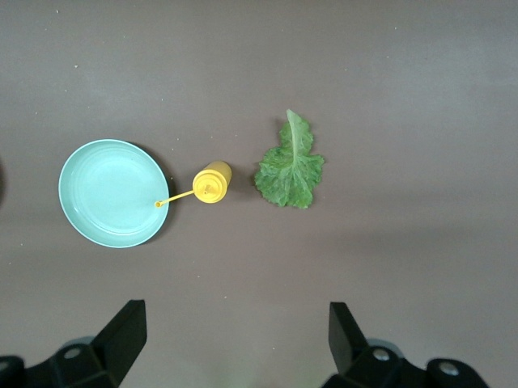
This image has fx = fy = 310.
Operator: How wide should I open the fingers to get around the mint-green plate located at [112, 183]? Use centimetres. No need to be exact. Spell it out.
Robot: twenty centimetres
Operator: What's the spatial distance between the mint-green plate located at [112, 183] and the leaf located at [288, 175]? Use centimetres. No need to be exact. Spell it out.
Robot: thirty-two centimetres
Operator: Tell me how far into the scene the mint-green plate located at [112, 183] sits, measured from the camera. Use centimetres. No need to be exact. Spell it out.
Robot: fifty-seven centimetres
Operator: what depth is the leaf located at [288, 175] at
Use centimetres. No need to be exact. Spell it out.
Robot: fifty-five centimetres
